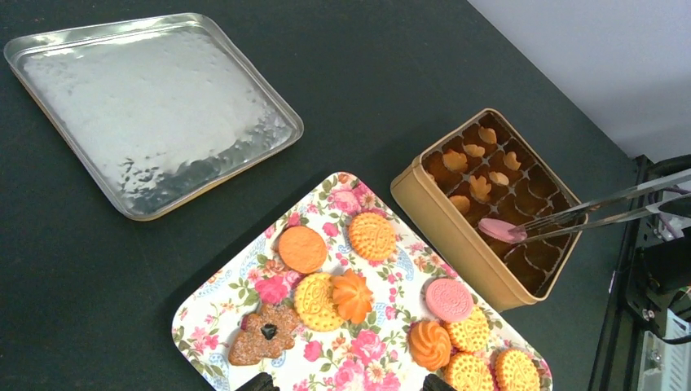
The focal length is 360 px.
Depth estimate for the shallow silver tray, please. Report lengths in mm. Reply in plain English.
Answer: The shallow silver tray lies at roughly 317 millimeters from the camera.
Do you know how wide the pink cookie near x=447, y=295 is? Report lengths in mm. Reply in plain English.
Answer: The physical width of the pink cookie near x=447, y=295 comes out to 45 millimeters.
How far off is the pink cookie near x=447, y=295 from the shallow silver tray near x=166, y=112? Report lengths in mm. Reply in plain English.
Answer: The shallow silver tray near x=166, y=112 and the pink cookie near x=447, y=295 sit about 309 millimeters from each other.
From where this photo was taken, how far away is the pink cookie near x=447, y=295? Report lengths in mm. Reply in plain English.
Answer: The range from the camera to the pink cookie near x=447, y=295 is 335 millimeters.
